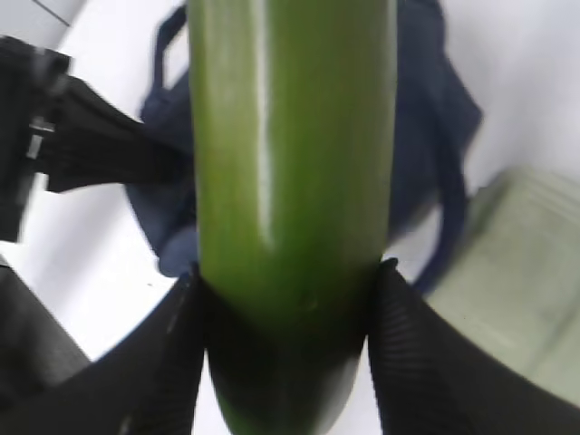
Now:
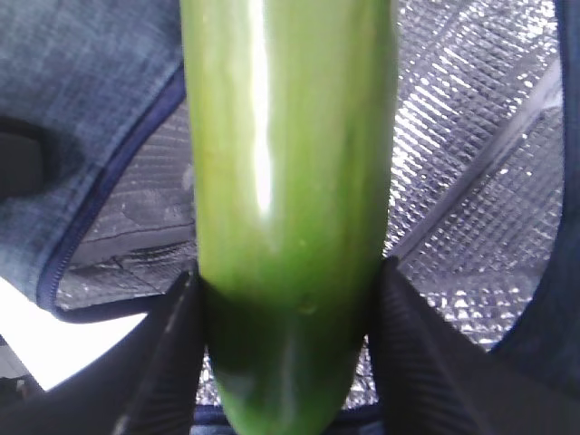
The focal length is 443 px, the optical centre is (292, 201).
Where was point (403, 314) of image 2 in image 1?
on the gripper
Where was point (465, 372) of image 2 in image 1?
on the gripper
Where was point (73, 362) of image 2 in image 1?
[79, 322]
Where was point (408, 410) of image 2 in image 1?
on the gripper
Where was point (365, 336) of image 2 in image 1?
on the gripper
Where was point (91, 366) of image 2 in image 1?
on the gripper
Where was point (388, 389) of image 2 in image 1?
on the gripper
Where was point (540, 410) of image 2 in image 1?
on the gripper
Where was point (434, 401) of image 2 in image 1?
on the gripper
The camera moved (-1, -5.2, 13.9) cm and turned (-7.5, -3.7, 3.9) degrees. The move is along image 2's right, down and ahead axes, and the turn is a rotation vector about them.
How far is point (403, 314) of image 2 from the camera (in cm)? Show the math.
Same point in image 1: it moves with the camera, so can't triangulate
Depth: about 9.1 cm
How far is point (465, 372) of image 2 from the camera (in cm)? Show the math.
Same point in image 1: it moves with the camera, so can't triangulate
Depth: about 7.2 cm
